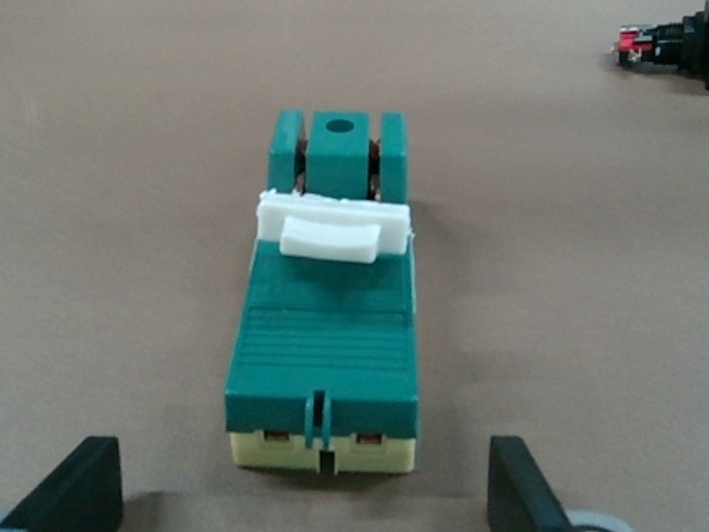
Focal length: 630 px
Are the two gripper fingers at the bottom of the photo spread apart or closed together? The gripper fingers are spread apart.
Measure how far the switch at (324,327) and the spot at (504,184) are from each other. About 133 mm.
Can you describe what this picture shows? A teal and cream electrical switch with a white handle lies on a brownish surface between two dark gripper fingers, with part of a black and red component at the top right.
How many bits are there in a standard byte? A standard byte has eight bits.
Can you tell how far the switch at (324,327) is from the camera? About 152 mm.
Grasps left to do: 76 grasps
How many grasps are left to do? There are 76 grasps left to do.
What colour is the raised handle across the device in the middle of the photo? The raised handle is white.
